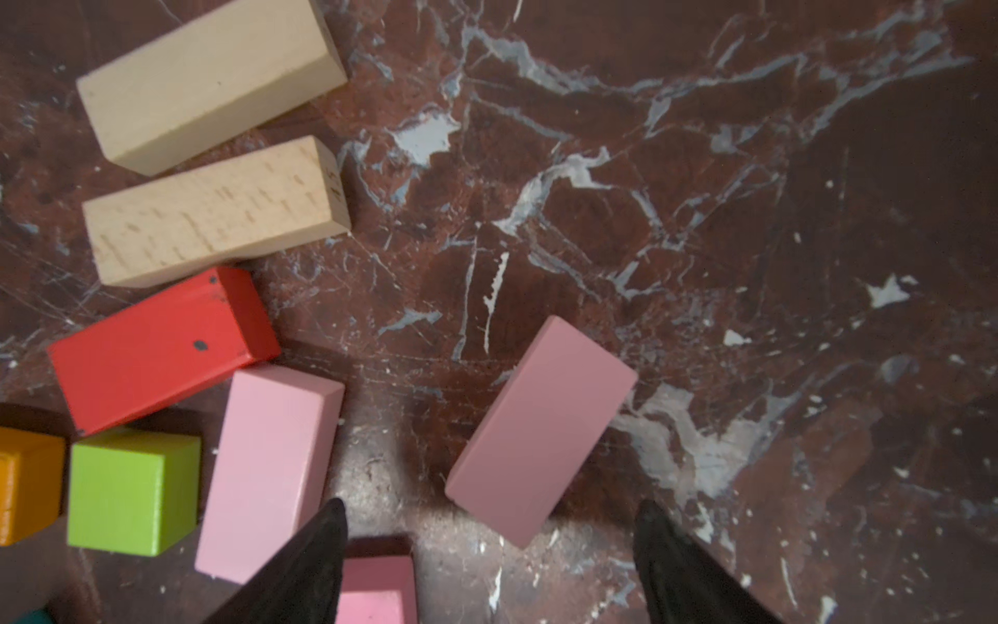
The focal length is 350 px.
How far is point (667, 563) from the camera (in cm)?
7.6
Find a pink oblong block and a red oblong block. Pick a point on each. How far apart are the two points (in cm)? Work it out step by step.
Pink oblong block: at (540, 426), depth ≈ 10.4 cm
Red oblong block: at (156, 345), depth ≈ 10.8 cm
Gap across the image ≈ 11.9 cm
Depth gap = 10.8 - 10.4 = 0.4 cm
Straight-line distance = sqrt(gap across the image^2 + depth gap^2) = sqrt(11.9^2 + 0.4^2) = 11.9 cm
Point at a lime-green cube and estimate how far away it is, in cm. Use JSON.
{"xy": [132, 492], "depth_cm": 10.9}
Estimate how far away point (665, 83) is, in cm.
11.4
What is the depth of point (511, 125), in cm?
11.6
